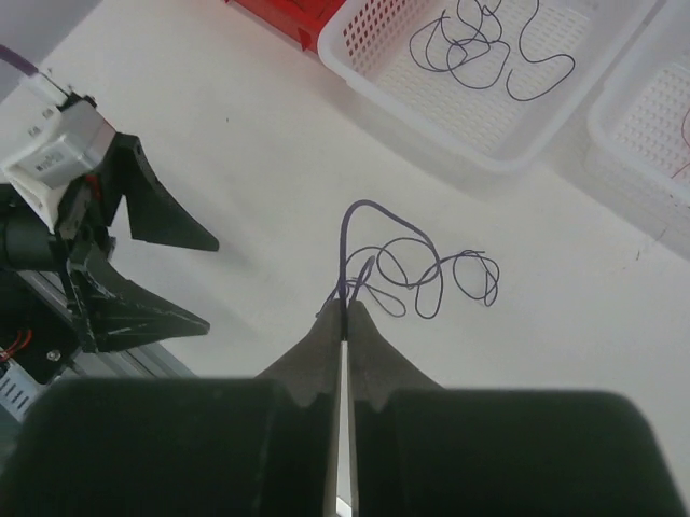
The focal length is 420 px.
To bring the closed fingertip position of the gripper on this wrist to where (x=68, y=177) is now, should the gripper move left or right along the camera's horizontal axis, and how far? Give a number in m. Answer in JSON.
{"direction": "left", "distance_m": 0.168}

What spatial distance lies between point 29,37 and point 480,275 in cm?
73.3

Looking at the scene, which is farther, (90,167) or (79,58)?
(79,58)

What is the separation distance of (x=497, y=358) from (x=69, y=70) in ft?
2.286

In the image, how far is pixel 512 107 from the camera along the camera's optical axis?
20.81 inches

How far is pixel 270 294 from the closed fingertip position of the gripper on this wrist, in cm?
36.2

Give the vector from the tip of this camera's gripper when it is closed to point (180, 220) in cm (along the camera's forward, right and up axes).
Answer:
(22.6, -14.7, 5.7)

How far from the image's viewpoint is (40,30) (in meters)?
0.628

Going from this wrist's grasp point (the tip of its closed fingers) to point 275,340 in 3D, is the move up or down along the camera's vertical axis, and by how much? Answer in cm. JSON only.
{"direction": "down", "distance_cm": 7.1}

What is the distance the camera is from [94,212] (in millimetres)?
302

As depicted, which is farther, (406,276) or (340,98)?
(340,98)

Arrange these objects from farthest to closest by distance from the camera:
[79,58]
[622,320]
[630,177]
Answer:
[79,58], [622,320], [630,177]

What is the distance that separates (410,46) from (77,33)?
1.602ft

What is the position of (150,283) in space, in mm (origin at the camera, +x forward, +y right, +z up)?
(513, -240, -24)

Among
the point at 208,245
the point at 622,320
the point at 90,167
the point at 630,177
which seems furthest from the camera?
the point at 622,320

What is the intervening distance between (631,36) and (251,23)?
47.6 cm

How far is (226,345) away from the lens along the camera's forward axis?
0.489 m

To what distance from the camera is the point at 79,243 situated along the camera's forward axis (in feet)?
0.885

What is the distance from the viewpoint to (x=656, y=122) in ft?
1.685

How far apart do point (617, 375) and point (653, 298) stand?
9.9 cm

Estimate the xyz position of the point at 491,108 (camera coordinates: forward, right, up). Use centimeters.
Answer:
(53.1, 18.4, 19.8)

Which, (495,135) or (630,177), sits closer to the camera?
(630,177)

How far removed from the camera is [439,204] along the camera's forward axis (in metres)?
0.513

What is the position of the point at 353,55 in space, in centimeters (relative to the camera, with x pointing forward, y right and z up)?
(50.2, 0.8, 25.1)

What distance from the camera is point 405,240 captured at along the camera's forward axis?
1.655ft

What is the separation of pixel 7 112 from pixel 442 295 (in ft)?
2.127

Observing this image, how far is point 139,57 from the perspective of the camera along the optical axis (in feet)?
1.953
